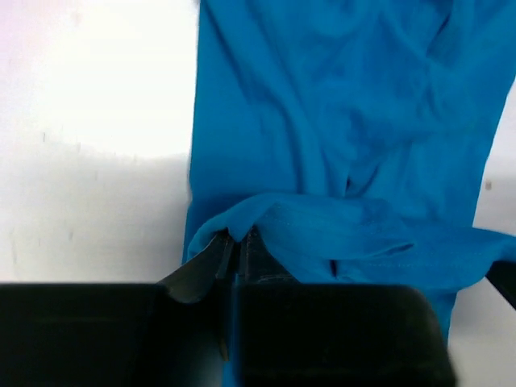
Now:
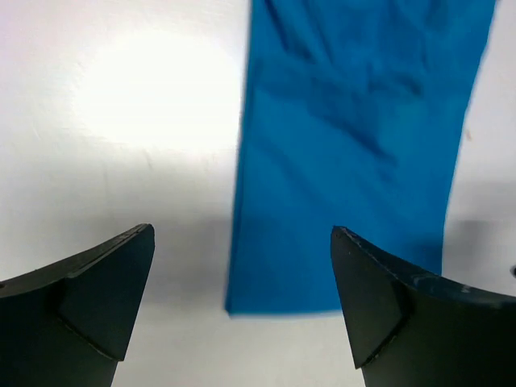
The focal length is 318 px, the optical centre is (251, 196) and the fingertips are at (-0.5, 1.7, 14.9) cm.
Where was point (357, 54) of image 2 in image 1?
[334, 86]
